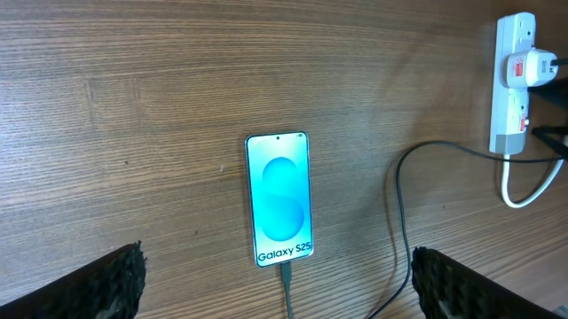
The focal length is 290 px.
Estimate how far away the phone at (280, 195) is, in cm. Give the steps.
True span ≈ 14.3 cm
Opposite edges: (276, 134), (286, 260)
Span in the image = √((286 - 276)² + (260 - 134)²) = 126 px
Depth = focal length · true span / span in the image = 290 · 14.3 / 126 = 32.9 cm
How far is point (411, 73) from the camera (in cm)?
37.5
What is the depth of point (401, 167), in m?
0.388
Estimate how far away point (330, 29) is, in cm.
32.1
